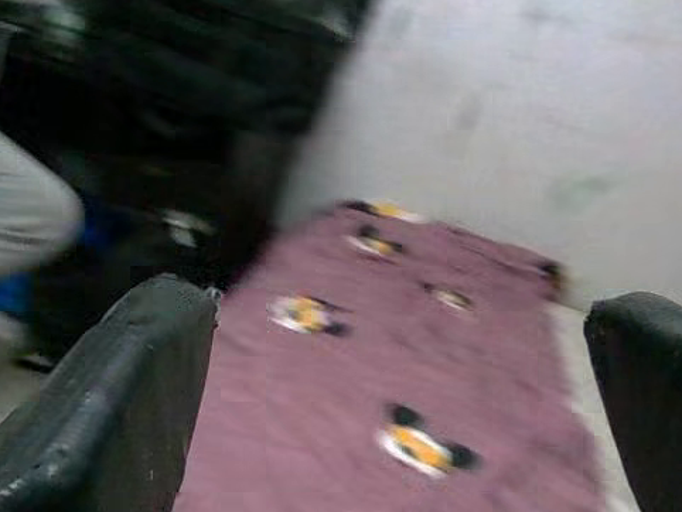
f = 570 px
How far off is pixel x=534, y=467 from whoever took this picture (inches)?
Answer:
28.4
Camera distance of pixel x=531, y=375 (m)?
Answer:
0.939
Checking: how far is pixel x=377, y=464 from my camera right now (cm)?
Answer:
65.5
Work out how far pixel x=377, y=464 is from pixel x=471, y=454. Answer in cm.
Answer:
14.0
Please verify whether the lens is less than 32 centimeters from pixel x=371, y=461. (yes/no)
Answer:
No.
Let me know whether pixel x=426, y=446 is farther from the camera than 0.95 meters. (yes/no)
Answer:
No.
